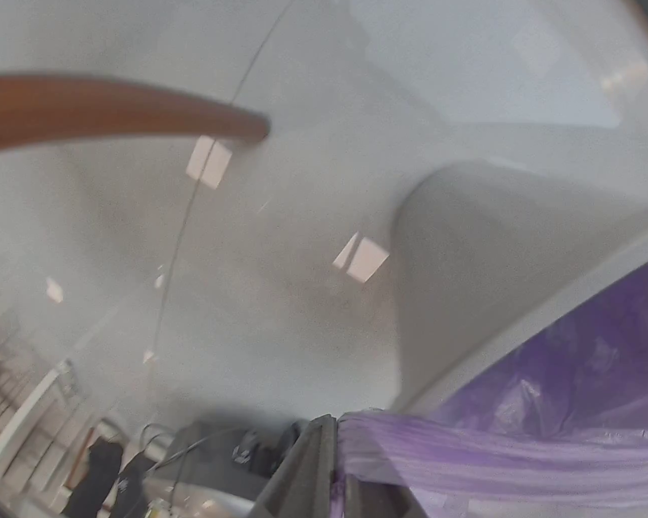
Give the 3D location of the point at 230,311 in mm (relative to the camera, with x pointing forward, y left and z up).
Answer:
(388, 145, -79)

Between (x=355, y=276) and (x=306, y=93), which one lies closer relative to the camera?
(x=306, y=93)

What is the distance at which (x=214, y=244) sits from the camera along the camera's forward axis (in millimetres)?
336

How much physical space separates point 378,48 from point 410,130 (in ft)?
0.28

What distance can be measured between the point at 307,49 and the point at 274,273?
259mm

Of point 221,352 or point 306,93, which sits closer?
point 306,93

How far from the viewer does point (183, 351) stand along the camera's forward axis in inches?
18.14

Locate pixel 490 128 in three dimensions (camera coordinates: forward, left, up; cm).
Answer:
(22.4, -16.6, 13.6)

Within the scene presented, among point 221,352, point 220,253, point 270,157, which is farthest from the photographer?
point 221,352

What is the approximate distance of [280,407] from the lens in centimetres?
50.0

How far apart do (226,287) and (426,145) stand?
0.31 meters

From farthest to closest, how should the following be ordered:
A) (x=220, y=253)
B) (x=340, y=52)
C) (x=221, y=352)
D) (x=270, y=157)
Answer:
(x=221, y=352)
(x=220, y=253)
(x=270, y=157)
(x=340, y=52)

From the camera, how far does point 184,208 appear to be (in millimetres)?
317

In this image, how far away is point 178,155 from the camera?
0.932 feet

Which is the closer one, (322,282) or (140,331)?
(322,282)

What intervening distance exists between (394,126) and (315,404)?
492mm

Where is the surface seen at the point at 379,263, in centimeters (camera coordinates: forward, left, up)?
(31.3, -6.7, -0.4)

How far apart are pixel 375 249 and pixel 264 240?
5.33 inches

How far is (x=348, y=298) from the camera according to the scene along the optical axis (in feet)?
1.13

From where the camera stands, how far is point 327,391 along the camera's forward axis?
449mm

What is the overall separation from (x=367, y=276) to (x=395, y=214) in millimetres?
86

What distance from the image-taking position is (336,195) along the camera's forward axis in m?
0.28

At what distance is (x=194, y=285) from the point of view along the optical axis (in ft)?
1.23
